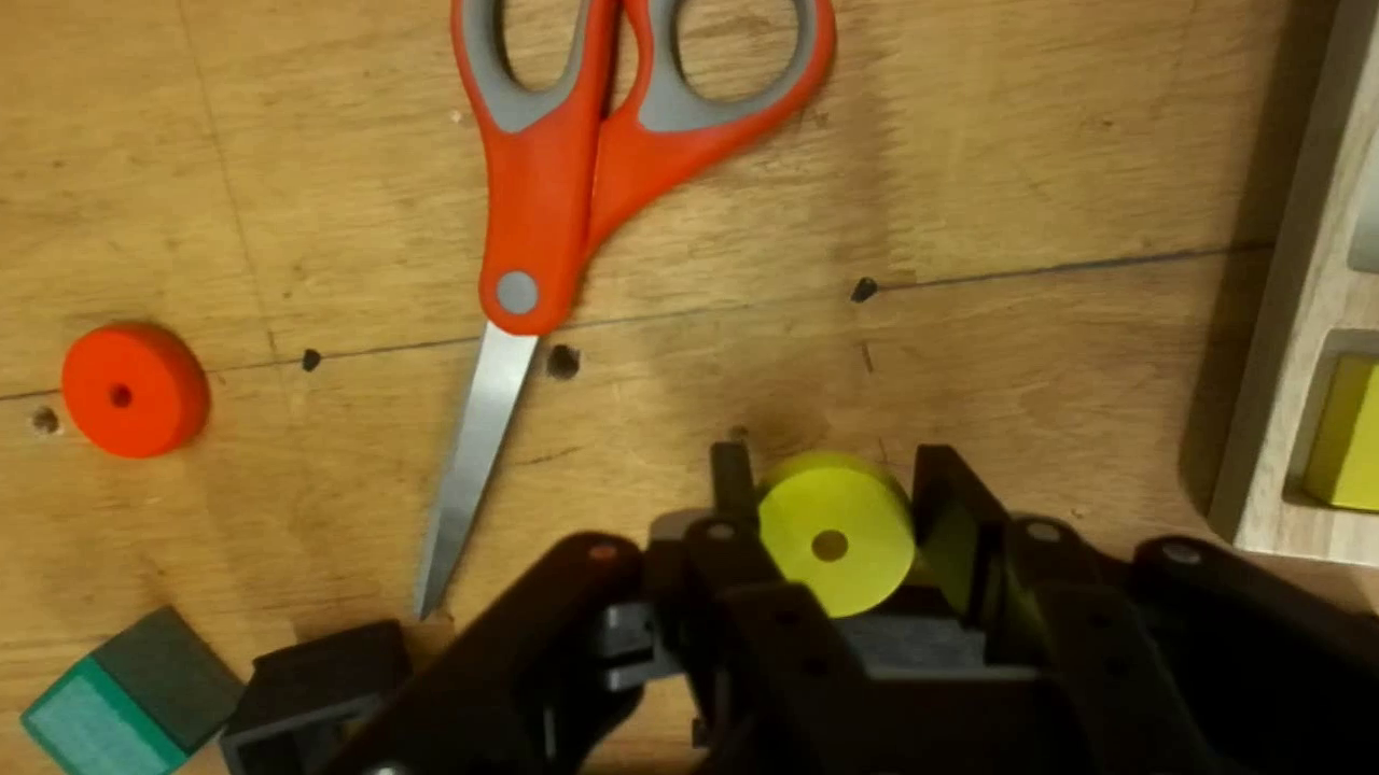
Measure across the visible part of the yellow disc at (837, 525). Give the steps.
Actual span ≈ 3.5 cm
Endpoints: (795, 458), (884, 599)
Span in the image = √((884 − 795)² + (599 − 458)²) = 167 px
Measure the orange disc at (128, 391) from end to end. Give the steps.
Actual span ≈ 3.8 cm
Endpoints: (68, 411), (199, 368)
Span in the image = √((199 − 68)² + (411 − 368)²) = 138 px
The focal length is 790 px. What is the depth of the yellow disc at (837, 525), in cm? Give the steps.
Distance from the camera = focal length × actual span / span in the image = 790 × 3.5 / 167 = 16.6 cm
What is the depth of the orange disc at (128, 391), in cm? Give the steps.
Distance from the camera = focal length × actual span / span in the image = 790 × 3.8 / 138 = 21.8 cm
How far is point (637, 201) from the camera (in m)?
0.177
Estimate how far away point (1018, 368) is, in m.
0.187
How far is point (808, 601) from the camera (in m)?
0.100
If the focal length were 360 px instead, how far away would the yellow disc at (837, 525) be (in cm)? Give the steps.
Distance from the camera = focal length × actual span / span in the image = 360 × 3.5 / 167 = 7.5 cm
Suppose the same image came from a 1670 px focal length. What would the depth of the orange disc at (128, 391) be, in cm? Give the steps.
Distance from the camera = focal length × actual span / span in the image = 1670 × 3.8 / 138 = 46.0 cm
